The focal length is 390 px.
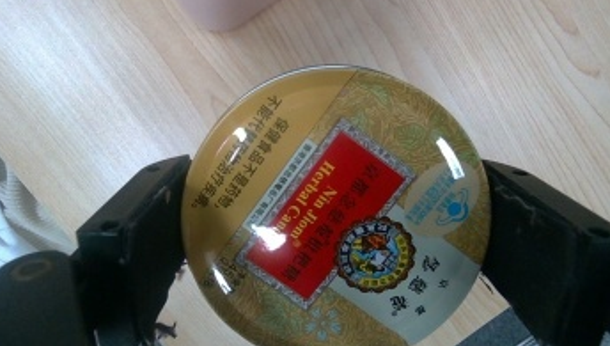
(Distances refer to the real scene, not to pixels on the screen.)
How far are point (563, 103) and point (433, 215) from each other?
24.9 centimetres

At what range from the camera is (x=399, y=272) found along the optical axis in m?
0.084

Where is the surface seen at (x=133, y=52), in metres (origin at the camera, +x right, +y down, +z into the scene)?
(-0.104, -0.074, 0.229)

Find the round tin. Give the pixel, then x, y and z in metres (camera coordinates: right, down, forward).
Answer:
[337, 213], at (0.007, 0.009, 0.082)

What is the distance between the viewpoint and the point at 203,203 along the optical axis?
8.2 cm

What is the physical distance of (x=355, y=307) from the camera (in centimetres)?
8.5

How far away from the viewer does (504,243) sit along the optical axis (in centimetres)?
8.4

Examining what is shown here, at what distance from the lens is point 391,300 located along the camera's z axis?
3.35 inches

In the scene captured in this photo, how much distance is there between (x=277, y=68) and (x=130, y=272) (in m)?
0.195

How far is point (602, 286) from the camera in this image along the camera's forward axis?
0.217 feet

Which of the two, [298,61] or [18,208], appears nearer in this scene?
[298,61]

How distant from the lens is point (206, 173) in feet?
0.267

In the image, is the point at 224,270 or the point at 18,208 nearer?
the point at 224,270

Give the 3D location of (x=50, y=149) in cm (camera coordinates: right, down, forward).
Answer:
(-15.8, -1.4, 23.2)

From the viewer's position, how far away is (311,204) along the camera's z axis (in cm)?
8.1

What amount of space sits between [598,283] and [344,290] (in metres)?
0.045

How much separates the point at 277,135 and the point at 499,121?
0.235m

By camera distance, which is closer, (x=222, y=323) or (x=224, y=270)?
(x=224, y=270)
